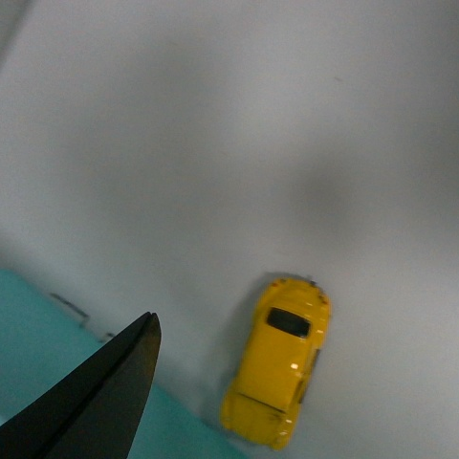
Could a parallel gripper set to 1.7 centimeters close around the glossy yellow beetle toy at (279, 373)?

No.

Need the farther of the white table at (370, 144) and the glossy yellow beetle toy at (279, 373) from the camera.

The white table is further away.

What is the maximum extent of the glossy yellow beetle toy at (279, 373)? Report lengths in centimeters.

Looks like 9.6 centimeters.

